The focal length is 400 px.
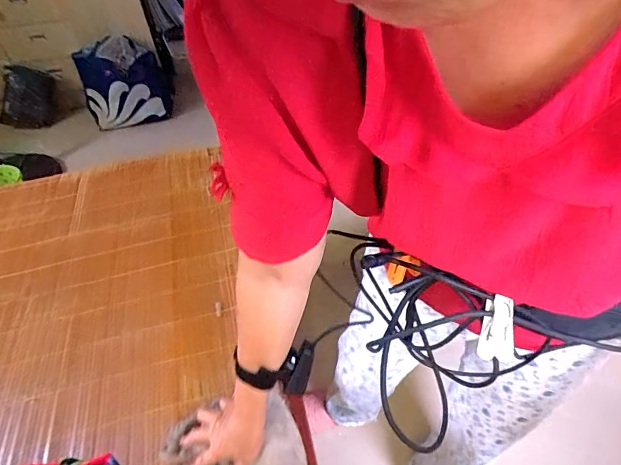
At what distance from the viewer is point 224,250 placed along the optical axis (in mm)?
900

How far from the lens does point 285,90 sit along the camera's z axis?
0.255 metres

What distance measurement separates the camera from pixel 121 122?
213.5 centimetres

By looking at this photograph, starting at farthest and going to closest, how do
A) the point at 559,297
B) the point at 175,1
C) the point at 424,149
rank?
1. the point at 175,1
2. the point at 559,297
3. the point at 424,149

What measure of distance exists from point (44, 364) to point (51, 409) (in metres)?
0.092

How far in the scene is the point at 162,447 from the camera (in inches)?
23.91

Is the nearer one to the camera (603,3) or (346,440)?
(603,3)

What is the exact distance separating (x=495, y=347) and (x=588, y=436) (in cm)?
101.6

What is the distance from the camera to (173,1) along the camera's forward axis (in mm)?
2226

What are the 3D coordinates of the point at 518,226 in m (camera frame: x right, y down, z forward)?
(0.138, -0.003, 0.265)

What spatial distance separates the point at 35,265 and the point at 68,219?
0.141m

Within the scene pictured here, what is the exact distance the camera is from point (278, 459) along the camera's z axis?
57.5 cm

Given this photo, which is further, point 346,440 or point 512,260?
point 346,440

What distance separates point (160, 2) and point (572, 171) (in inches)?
97.62

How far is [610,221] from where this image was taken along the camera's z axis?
8.98 inches

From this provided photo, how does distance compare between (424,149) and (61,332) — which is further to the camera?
(61,332)

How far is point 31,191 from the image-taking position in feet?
3.552

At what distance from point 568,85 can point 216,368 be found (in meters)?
0.672

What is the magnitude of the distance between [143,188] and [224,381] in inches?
22.81

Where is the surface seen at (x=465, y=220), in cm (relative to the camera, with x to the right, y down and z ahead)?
(10.9, -0.8, 28.1)

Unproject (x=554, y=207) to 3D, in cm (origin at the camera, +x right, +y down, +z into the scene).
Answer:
(14.8, -1.5, 24.1)

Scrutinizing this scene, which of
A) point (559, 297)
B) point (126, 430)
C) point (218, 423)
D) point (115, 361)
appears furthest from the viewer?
point (115, 361)

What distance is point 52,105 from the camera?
7.461 feet
